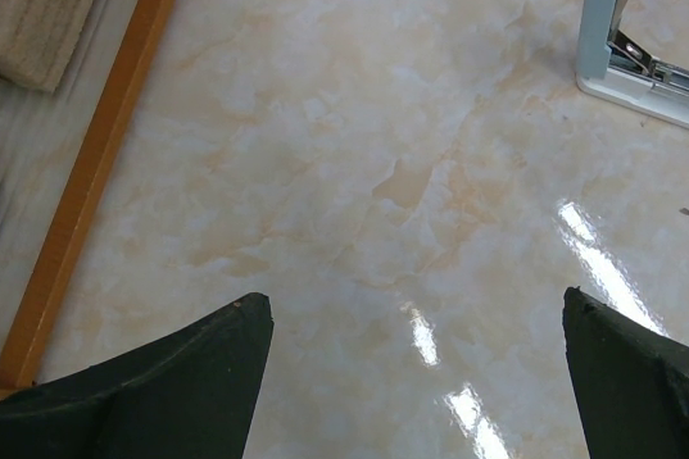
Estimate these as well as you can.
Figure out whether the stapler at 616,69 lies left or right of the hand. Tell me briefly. Right, I think.
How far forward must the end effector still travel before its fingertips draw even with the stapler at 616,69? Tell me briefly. 20.5 centimetres from the fingertips.
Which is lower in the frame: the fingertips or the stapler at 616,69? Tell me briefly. The fingertips are lower in the frame.
